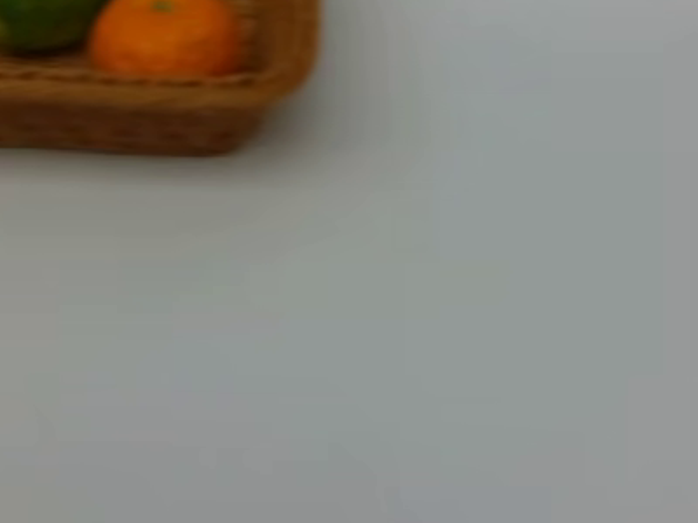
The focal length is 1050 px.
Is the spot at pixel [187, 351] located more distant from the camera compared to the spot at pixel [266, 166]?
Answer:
No.
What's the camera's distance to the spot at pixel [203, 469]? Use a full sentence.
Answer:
Looking through the camera, the spot at pixel [203, 469] is about 42.5 cm away.
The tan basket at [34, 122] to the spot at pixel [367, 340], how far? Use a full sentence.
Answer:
The real-world distance between the tan basket at [34, 122] and the spot at pixel [367, 340] is approximately 19.8 cm.
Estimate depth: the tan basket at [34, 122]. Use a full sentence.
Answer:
Relative to the camera, the tan basket at [34, 122] sits at a depth of 51.5 cm.
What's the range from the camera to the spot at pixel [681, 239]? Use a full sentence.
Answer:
The estimated depth of the spot at pixel [681, 239] from the camera is 53.7 cm.
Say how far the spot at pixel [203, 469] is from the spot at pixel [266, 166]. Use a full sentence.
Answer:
distance from the spot at pixel [203, 469] to the spot at pixel [266, 166] is roughly 18.6 cm
